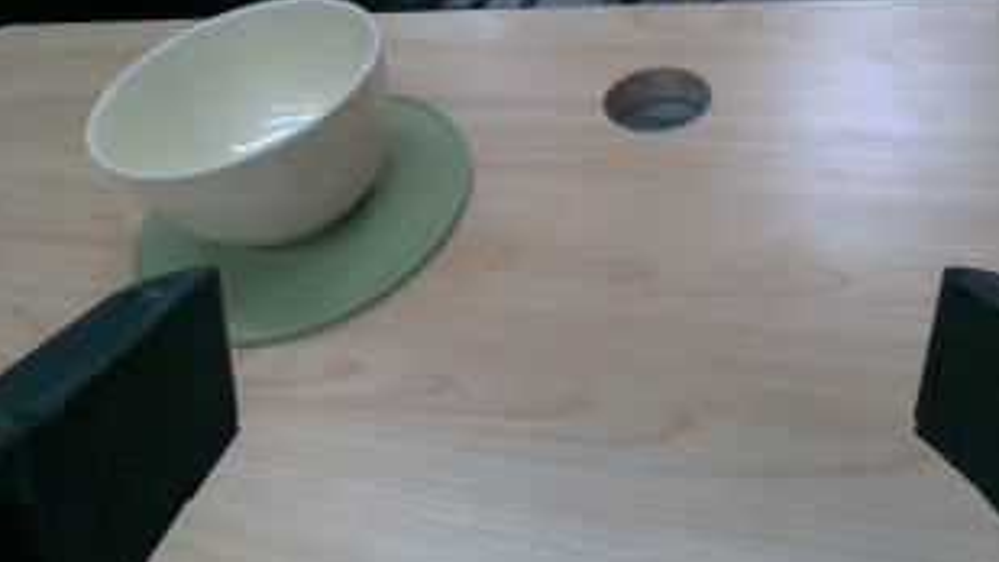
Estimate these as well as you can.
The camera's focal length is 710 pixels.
(1) Does the white bowl have a width larger than 5 cm? Answer yes or no.
Solution: yes
(2) Please identify which of the white bowl and the green coaster is nearest the camera.
Solution: the green coaster
